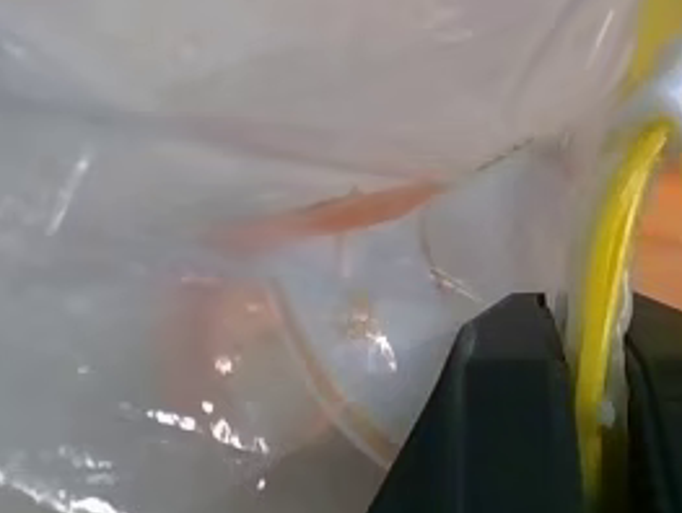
- what depth is the spot at pixel (678, 84) at
- around 9 cm
- Give me the range from the camera to the spot at pixel (615, 382).
- around 8 cm
- How much distance separates the camera from the spot at pixel (623, 198)?
- around 8 cm
- Distance from camera to the spot at pixel (564, 493): does it exceed 10 cm? Write 1 for yes and 0 for no.
- 0
- Let me know the depth of the spot at pixel (587, 275).
- around 8 cm
- What's the camera depth reading for the spot at pixel (488, 431)?
- around 7 cm
- please estimate depth for the spot at pixel (623, 384)
- around 8 cm
